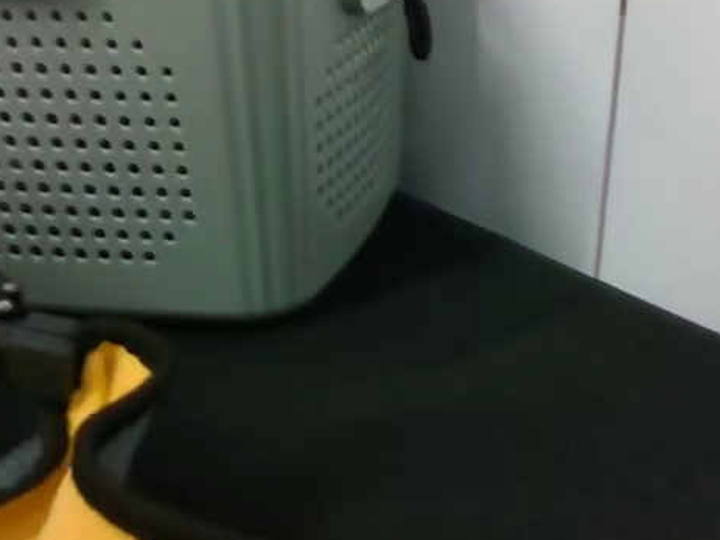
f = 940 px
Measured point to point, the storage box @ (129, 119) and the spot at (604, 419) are 220mm apart.
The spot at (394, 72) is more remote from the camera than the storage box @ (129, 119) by 137mm.
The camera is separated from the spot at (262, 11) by 353mm.
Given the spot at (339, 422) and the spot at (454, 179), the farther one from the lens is the spot at (454, 179).
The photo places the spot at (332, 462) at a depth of 342mm.
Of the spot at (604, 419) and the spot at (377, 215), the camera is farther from the spot at (377, 215).
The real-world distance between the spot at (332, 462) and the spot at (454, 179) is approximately 296mm.
